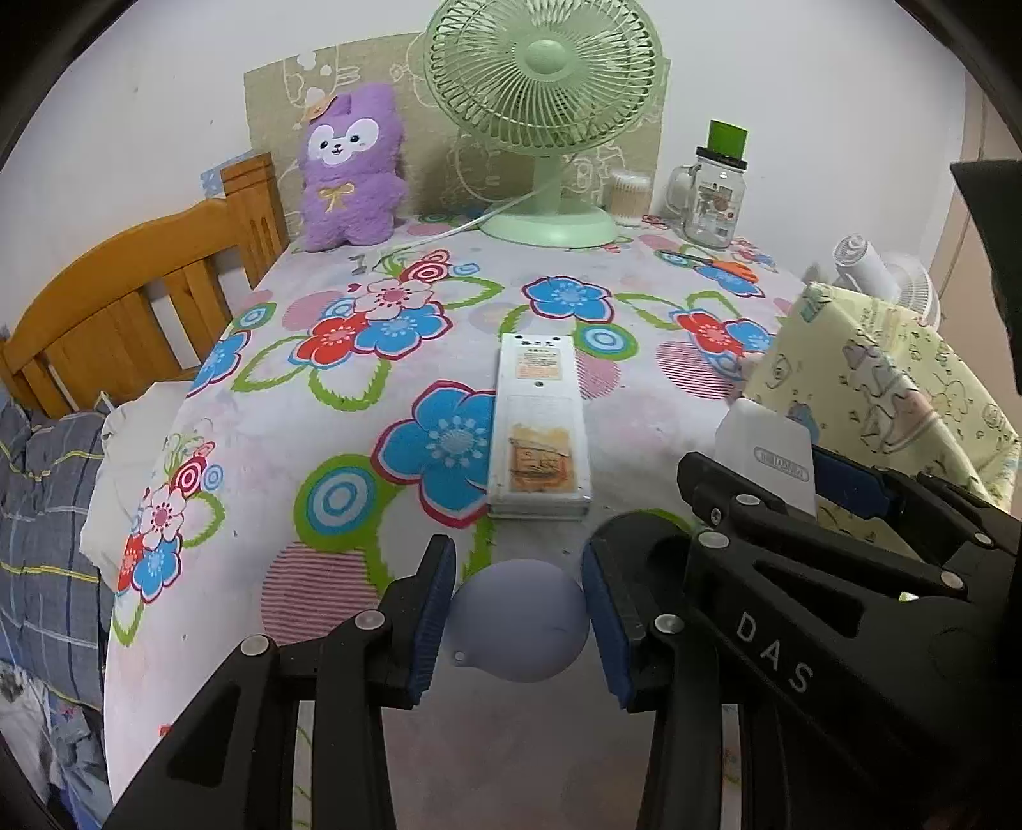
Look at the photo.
Which way should the camera pan to push the purple plush further from the centre of the view, left or right?
right
Loading items starting from the right side of the image, is the purple plush loaded before or after the white power strip?
after
Suppose a cable pulls the white power strip and the purple plush toward the lens at the same speed. Does the purple plush arrive first?
no
Someone ordered these by distance from the lens, farthest first: the purple plush, then the white power strip. Is that correct or wrong?
correct
